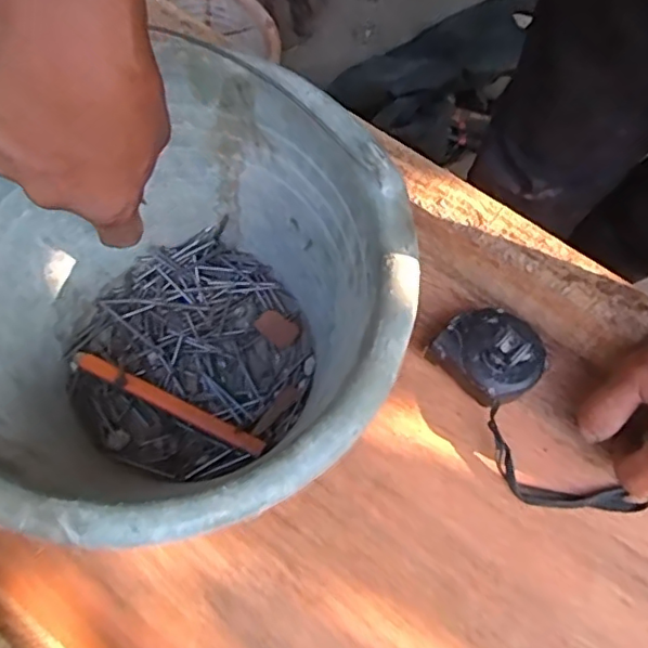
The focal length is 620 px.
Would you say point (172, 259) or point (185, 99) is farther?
point (172, 259)

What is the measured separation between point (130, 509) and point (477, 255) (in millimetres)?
279

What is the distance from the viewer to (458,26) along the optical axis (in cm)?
103.2

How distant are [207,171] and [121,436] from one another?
175mm

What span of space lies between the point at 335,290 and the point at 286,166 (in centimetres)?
7.6

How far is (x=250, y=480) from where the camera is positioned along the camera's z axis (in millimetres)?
240

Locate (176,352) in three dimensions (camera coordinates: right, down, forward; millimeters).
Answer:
(-99, 19, 414)

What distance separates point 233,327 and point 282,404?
0.07 m

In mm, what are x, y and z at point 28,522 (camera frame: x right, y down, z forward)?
(-110, 74, 231)

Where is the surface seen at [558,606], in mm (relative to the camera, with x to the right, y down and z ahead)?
(142, 171, 374)

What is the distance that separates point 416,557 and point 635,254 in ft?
1.97

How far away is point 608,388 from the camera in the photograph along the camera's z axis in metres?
0.38

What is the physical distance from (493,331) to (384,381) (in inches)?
6.72

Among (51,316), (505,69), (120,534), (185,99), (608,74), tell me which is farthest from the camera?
(505,69)

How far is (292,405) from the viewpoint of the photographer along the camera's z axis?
40.4cm

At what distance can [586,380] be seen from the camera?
0.42 meters

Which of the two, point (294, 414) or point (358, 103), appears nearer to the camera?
point (294, 414)

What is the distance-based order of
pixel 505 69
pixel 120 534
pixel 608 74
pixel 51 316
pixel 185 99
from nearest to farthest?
pixel 120 534 → pixel 185 99 → pixel 51 316 → pixel 608 74 → pixel 505 69

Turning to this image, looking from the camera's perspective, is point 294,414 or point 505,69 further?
point 505,69

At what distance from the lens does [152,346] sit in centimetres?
41.3

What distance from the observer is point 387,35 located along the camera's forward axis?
1.25 m

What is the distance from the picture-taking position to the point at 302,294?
418 millimetres

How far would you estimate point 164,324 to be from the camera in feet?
1.38
